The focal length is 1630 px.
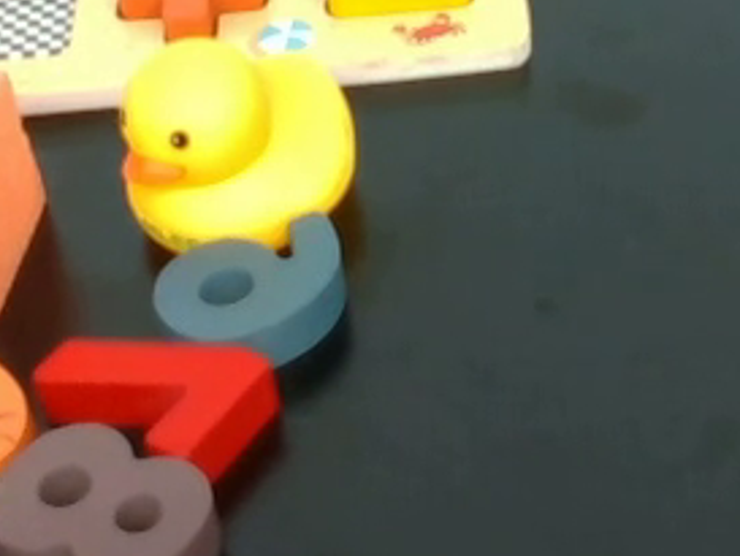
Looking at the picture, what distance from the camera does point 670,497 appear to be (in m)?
0.262

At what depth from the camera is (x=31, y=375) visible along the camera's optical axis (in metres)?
0.294

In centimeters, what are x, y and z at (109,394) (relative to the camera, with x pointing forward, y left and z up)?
(27.6, 4.2, -1.9)

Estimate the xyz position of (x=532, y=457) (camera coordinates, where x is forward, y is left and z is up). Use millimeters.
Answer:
(270, -27, -29)

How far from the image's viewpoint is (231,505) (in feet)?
0.881

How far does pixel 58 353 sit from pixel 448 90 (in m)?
0.104

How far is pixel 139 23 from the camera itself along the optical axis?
359 mm

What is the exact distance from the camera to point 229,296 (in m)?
0.293

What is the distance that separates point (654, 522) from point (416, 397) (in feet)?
0.154

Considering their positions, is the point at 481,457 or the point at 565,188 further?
the point at 565,188

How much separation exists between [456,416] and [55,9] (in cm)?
14.9

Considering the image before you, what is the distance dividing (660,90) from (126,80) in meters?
0.109

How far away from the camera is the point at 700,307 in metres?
0.290

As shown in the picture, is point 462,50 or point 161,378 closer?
point 161,378

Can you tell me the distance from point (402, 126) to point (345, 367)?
0.067 metres

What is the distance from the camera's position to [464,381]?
0.283 meters

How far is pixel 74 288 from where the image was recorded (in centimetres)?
31.0

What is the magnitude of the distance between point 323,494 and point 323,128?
0.074m

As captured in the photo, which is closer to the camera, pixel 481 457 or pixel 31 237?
pixel 481 457

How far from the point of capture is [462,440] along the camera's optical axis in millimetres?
274

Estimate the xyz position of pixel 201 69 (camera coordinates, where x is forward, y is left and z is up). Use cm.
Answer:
(29.5, 3.0, 3.7)
